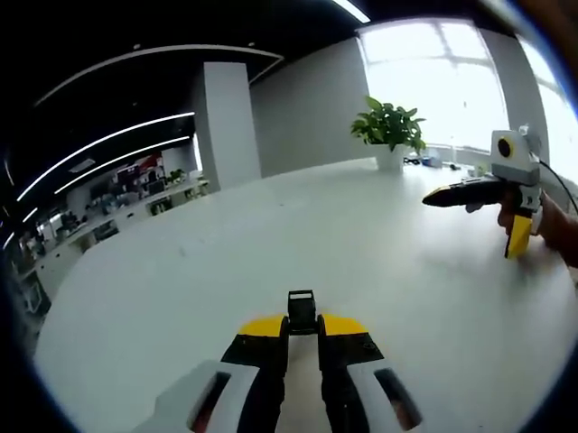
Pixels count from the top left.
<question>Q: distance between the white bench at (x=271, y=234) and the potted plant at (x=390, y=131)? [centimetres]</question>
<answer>70.9</answer>
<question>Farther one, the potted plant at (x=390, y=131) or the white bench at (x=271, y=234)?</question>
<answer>potted plant</answer>
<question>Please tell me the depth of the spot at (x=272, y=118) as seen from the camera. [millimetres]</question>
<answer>2977</answer>
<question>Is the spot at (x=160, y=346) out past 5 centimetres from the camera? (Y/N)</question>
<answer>Y</answer>
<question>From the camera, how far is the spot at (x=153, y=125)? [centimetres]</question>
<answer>357.9</answer>
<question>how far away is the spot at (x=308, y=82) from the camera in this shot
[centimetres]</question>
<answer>225.8</answer>
